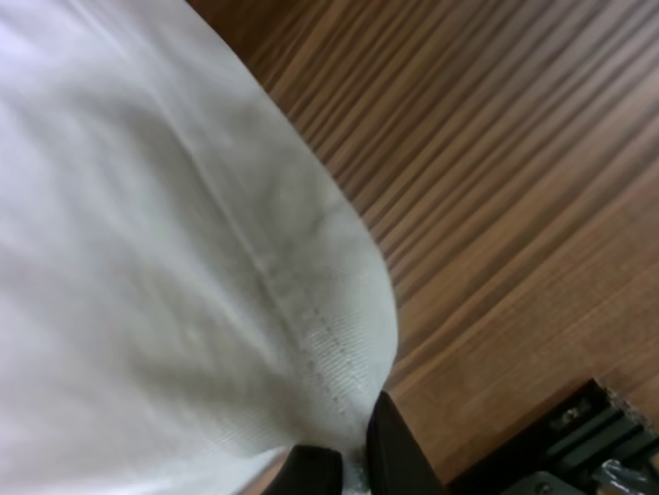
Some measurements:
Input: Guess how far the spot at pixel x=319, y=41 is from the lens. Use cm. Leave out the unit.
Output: 15.7
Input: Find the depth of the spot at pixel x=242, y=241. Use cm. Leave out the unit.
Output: 14.8
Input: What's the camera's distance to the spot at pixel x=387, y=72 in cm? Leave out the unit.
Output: 16.1
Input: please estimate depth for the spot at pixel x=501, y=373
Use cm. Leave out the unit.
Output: 23.6
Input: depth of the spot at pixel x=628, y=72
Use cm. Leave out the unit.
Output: 16.0
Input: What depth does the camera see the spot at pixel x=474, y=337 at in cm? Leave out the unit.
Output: 22.3
